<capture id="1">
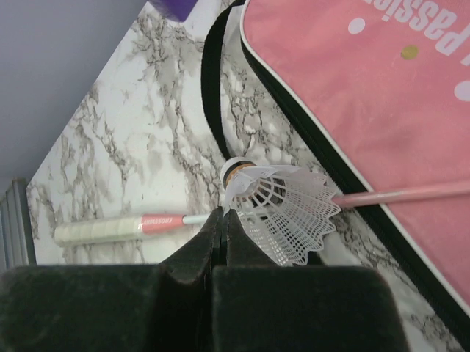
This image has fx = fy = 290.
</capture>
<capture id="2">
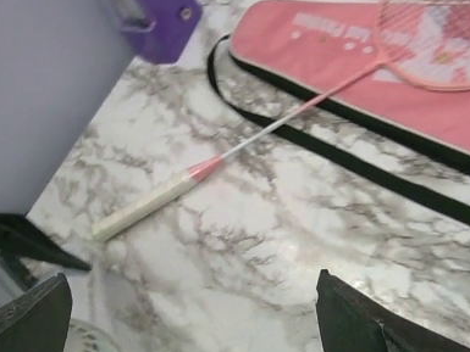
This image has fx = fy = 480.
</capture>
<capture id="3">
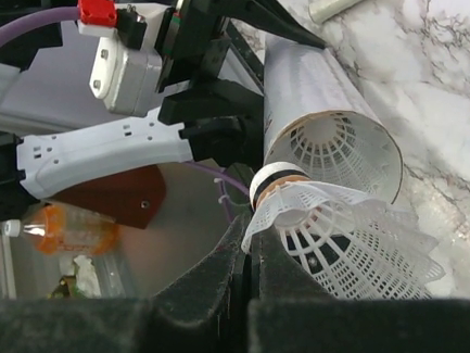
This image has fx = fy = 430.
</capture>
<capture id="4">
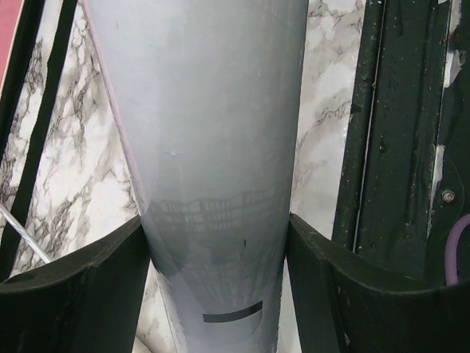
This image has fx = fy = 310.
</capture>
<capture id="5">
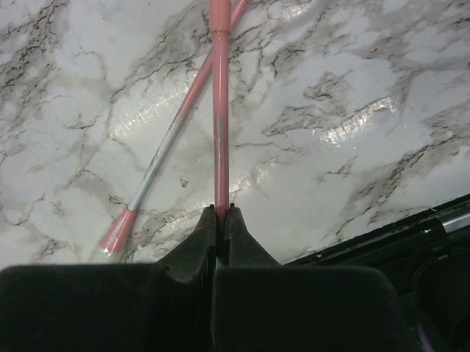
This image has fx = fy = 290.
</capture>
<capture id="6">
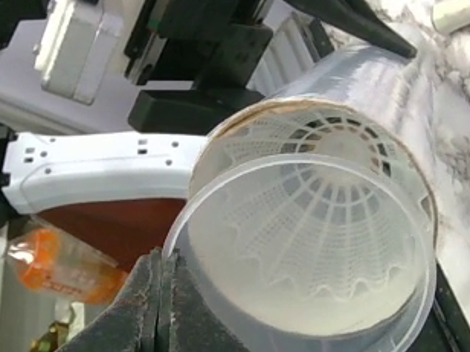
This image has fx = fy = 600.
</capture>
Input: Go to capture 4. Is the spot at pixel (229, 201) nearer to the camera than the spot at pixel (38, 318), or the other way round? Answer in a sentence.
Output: It looks like the spot at pixel (38, 318) is nearer.
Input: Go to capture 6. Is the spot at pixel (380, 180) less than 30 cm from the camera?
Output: Yes
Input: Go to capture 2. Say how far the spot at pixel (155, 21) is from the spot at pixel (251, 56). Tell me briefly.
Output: Approximately 15.7 cm.
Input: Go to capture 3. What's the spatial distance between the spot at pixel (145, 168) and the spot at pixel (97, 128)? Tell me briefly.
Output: Straight line: 29.3 cm.
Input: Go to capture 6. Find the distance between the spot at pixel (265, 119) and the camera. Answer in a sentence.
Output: It's about 17.0 cm away.
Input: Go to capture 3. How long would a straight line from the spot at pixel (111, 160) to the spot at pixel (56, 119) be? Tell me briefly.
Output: roughly 34.0 cm
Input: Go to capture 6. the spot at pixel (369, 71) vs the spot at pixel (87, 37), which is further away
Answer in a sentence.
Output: The spot at pixel (369, 71) is farther.
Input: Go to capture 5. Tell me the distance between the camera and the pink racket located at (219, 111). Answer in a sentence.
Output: I'd say 12.3 cm.
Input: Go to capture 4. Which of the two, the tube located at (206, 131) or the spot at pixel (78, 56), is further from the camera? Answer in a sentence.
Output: The spot at pixel (78, 56) is more distant.
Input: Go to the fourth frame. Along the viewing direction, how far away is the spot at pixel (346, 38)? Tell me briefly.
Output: Estimated at 33.1 cm.
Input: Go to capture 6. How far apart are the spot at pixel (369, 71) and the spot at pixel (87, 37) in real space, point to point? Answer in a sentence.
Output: I'd say 12.7 cm.
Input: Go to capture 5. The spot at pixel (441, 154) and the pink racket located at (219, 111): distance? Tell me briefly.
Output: About 18.6 cm, straight-line.
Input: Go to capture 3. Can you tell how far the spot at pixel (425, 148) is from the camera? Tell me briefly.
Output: Close to 44.2 cm.
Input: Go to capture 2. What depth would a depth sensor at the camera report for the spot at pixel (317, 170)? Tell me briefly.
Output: 55.7 cm, roughly.
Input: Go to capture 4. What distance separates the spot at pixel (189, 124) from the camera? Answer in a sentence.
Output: That's 8.3 cm.
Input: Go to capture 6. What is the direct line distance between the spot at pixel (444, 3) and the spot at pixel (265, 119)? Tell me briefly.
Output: Just about 43.2 cm.
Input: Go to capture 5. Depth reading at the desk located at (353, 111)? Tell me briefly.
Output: Around 21.2 cm.
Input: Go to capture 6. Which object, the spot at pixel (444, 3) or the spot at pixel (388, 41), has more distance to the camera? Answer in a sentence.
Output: The more distant is the spot at pixel (444, 3).
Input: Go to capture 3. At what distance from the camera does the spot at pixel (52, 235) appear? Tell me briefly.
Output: 82.9 cm from the camera.
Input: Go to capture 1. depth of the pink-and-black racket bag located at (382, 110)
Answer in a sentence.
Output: The camera is 16.8 cm from the pink-and-black racket bag located at (382, 110).
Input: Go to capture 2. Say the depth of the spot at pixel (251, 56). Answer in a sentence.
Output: It's 65.8 cm away.
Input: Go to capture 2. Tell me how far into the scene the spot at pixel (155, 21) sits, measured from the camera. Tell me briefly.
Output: Depth: 70.8 cm.
